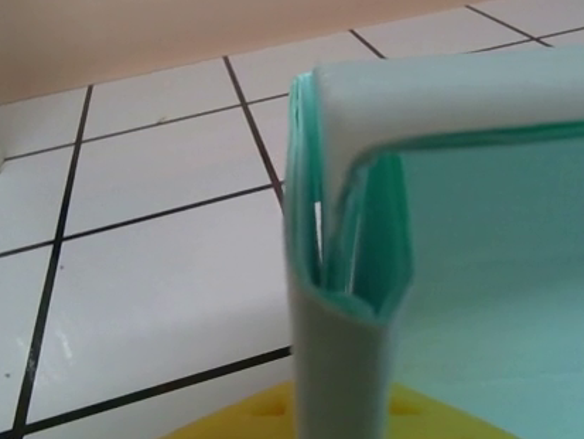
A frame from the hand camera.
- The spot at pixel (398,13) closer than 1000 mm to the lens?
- yes
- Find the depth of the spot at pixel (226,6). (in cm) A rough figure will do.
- That's 44 cm.
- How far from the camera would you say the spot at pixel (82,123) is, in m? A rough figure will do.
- Maybe 0.36 m.
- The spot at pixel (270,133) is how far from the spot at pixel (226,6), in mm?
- Close to 187 mm.
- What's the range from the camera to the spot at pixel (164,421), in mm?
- 166 mm, roughly.
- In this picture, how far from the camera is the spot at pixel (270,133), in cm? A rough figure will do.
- Estimated at 31 cm.
